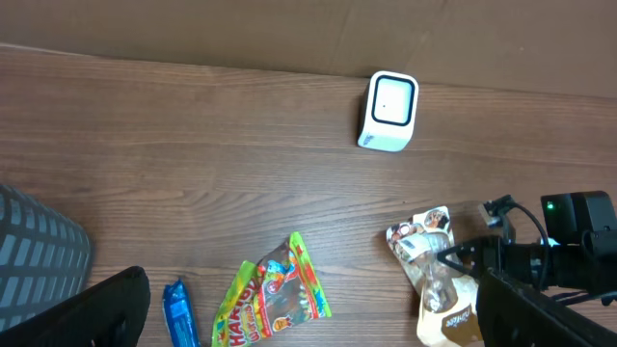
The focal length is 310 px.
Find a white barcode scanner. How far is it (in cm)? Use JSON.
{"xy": [390, 95], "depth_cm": 55.0}
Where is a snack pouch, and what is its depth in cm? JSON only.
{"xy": [275, 298], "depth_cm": 44.4}
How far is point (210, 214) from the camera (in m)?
0.52
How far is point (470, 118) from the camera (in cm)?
65.8
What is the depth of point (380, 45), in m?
0.57
